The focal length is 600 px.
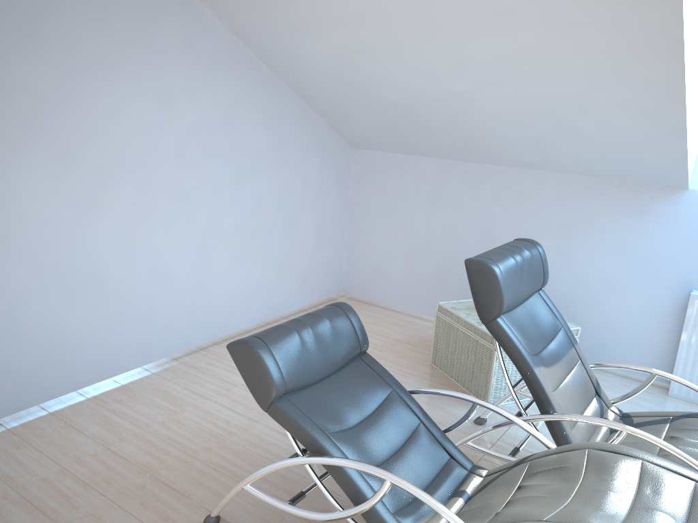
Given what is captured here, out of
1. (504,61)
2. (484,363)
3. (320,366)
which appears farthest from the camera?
(484,363)

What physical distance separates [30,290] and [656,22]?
3.55 metres

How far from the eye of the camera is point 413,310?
5.74m

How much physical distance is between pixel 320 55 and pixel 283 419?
2694 millimetres

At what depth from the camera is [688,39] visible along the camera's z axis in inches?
115

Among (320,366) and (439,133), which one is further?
(439,133)

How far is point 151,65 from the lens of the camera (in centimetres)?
384

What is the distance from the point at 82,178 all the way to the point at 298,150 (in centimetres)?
200

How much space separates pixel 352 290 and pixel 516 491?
12.7 feet

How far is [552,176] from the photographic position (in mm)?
4777

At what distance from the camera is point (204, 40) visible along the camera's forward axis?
413cm

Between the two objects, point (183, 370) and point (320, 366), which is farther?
point (183, 370)

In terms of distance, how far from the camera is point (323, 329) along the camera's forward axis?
9.32ft

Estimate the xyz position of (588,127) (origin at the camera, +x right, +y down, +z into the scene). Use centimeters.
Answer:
(154, -87, 389)

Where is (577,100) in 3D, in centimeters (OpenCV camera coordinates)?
(137, -97, 363)

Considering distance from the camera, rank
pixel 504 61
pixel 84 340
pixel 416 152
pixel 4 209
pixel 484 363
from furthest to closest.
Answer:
pixel 416 152
pixel 484 363
pixel 84 340
pixel 504 61
pixel 4 209

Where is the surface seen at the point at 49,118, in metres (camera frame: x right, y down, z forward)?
(-1.67, -0.80, 3.37)

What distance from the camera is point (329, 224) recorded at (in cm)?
576

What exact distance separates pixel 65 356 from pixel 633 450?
3.19 metres

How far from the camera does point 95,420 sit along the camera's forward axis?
361cm

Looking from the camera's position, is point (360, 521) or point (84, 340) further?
point (84, 340)

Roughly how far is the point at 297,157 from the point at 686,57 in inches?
120

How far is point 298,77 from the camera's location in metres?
4.66
